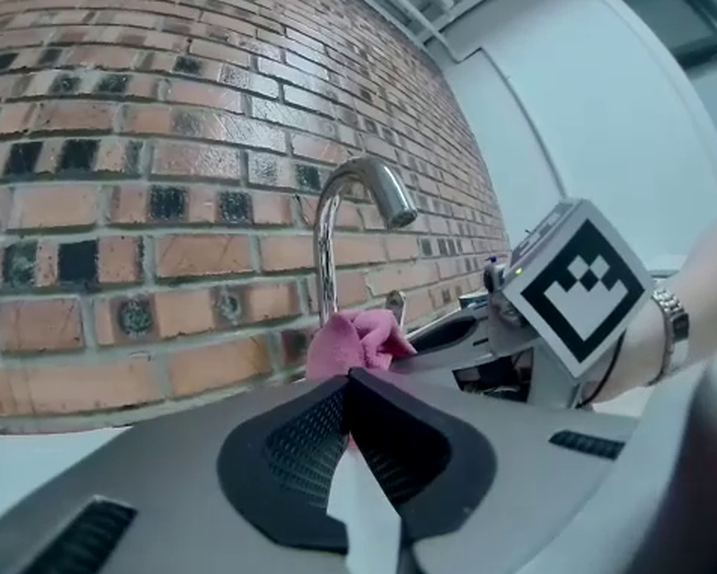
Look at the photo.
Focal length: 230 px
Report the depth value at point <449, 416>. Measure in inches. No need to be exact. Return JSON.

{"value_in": 3}

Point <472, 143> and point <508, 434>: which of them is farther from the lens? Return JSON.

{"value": "point <472, 143>"}

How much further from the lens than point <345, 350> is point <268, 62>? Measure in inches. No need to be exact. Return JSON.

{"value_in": 5}

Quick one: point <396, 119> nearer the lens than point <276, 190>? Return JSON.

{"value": false}

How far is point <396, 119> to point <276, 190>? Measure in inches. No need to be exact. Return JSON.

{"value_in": 20}

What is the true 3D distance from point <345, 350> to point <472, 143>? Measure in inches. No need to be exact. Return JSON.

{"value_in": 59}

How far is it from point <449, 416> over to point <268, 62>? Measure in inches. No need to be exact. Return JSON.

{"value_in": 22}

